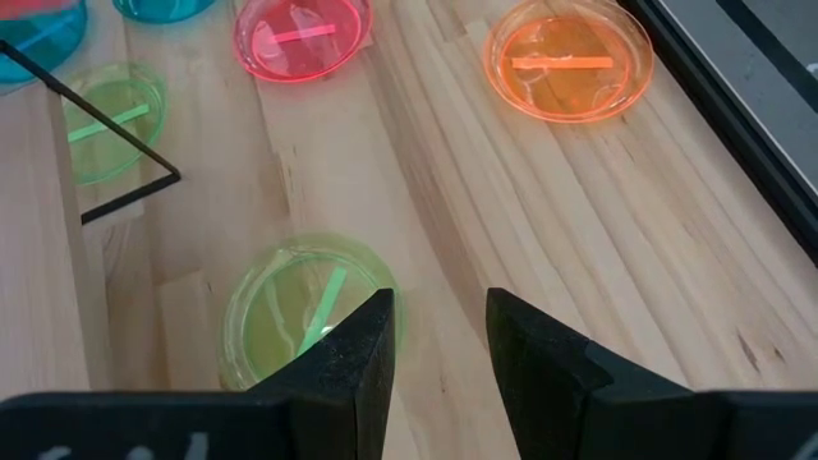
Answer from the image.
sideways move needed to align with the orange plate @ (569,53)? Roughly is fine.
Taken left-right from the claw, the orange plate @ (569,53) is located 0.15 meters right.
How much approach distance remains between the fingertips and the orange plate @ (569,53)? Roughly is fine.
Measured along the approach axis, the fingertips are short of the orange plate @ (569,53) by 0.36 meters.
